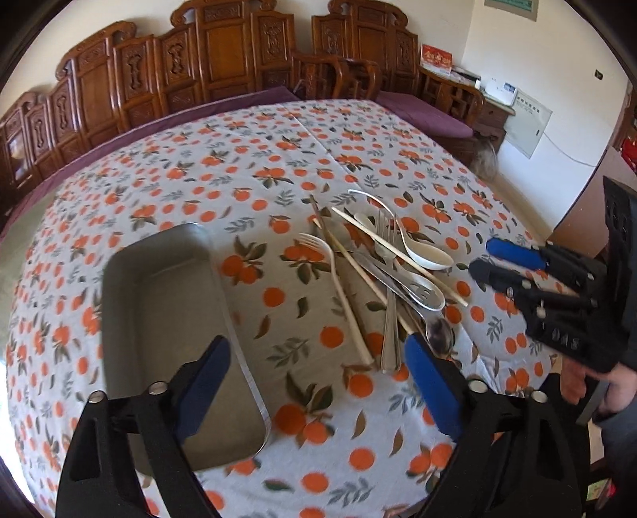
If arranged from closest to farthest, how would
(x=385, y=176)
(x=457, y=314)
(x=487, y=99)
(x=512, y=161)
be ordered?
1. (x=457, y=314)
2. (x=385, y=176)
3. (x=487, y=99)
4. (x=512, y=161)

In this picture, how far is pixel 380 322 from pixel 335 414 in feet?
0.312

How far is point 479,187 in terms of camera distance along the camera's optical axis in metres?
0.391

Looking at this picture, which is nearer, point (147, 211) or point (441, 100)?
point (147, 211)

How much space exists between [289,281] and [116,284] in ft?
0.608

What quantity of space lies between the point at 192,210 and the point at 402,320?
29.3 centimetres

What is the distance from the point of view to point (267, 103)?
0.834m

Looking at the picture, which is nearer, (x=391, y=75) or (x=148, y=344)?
(x=148, y=344)

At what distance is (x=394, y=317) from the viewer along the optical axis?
0.742ft

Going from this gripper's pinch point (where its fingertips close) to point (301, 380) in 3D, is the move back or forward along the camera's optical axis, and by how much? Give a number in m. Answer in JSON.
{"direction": "forward", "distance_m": 0.060}

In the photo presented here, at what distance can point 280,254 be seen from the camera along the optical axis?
0.263m

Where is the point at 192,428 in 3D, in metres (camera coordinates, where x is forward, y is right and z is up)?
(0.067, -0.046, -0.058)

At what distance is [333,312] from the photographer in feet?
0.749

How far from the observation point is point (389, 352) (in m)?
0.208

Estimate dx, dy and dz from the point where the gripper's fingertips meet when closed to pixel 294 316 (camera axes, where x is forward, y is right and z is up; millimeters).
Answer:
(93, -21, -7)

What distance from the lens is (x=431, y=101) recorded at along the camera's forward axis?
1.109 m

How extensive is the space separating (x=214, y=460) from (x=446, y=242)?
1.157 feet

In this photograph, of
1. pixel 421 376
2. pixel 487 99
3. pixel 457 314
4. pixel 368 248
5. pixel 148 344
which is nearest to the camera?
pixel 421 376

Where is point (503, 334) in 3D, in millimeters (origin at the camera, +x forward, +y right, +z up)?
(221, 217, -74)

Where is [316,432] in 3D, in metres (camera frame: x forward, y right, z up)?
(0.166, -0.001, -0.129)

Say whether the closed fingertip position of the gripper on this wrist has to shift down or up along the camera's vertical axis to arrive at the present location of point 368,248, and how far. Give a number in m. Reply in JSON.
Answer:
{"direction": "up", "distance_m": 0.061}

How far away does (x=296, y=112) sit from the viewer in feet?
1.681

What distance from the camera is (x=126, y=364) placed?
15.9 cm

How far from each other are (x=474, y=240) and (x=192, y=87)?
50.65 inches

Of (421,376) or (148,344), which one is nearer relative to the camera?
(421,376)

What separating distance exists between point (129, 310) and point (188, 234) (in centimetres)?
10.8

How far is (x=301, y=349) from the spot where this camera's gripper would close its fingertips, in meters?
0.084
